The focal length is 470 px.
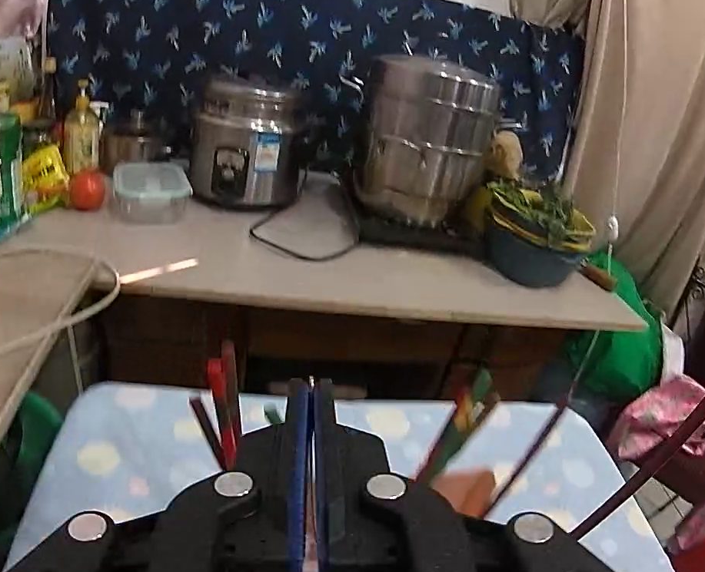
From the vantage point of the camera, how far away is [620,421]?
3.245 feet

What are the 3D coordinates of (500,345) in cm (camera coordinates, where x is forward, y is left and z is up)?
(97.5, -31.9, -12.9)

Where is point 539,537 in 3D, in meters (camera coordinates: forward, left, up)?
(0.065, -0.031, -0.041)

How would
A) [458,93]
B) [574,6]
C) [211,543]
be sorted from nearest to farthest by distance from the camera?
[211,543]
[458,93]
[574,6]

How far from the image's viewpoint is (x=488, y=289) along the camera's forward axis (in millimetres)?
868

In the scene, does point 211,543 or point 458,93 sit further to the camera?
point 458,93

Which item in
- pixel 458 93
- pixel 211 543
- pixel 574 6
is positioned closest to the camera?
pixel 211 543

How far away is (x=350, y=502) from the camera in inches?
3.10

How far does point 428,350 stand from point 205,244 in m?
0.484

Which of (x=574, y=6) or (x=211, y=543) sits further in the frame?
(x=574, y=6)

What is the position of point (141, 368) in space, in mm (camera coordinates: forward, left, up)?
(865, 415, -167)

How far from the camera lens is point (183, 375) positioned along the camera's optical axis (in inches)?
35.15

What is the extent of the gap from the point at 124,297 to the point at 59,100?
1.758ft

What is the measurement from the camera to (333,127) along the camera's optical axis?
1.184 m

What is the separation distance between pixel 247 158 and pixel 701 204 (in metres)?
1.295

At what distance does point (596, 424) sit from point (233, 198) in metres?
1.098

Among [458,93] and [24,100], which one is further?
[24,100]

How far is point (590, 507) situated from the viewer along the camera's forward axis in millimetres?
468

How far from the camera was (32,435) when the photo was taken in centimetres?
59.9

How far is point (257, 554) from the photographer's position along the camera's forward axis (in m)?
0.066

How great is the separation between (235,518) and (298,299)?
63.8cm

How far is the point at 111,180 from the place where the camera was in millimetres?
952

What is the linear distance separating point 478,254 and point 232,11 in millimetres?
806
